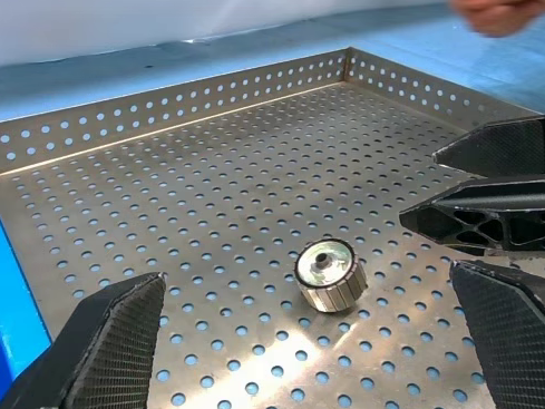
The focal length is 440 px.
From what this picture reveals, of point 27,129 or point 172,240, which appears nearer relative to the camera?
point 172,240

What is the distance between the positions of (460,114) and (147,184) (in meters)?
0.317

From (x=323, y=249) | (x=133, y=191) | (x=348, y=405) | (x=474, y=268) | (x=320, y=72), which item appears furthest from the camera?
(x=320, y=72)

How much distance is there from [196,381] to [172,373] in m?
0.013

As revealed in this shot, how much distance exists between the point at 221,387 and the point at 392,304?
0.369ft

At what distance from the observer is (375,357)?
9.18 inches

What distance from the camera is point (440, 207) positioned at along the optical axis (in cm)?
17.4

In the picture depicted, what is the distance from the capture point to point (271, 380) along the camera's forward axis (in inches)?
8.61

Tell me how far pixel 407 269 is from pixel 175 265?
149mm

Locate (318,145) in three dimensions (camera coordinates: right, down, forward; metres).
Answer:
(0.042, -0.053, 0.403)

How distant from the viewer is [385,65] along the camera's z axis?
1.677ft

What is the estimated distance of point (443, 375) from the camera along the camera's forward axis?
0.227 m

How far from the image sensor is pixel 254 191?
34.6 cm

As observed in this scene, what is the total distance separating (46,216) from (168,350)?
0.494 ft

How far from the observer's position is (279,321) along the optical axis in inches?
9.79

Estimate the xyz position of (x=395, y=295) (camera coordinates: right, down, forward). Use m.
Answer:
(0.075, 0.056, 0.268)

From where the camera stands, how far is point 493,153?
0.233 metres

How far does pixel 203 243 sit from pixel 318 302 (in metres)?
0.091

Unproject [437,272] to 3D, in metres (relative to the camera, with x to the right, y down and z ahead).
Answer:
(0.107, 0.044, 0.286)

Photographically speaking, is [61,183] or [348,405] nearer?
[348,405]

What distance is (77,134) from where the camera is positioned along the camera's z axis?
1.253 feet

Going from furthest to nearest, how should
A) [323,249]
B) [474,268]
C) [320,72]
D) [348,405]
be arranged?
1. [320,72]
2. [323,249]
3. [348,405]
4. [474,268]

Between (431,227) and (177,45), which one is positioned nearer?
(431,227)
